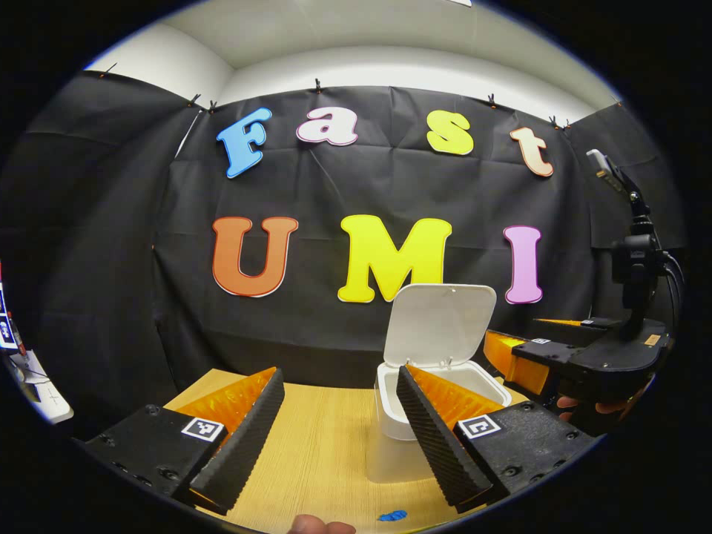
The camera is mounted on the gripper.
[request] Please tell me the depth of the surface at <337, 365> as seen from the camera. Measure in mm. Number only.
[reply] 644
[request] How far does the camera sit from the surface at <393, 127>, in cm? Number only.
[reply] 68.2
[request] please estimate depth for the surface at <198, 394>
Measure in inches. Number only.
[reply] 17.5
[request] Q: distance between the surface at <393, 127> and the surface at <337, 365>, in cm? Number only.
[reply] 90.5
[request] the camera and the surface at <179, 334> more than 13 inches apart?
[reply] yes
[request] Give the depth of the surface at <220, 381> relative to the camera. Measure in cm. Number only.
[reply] 54.6
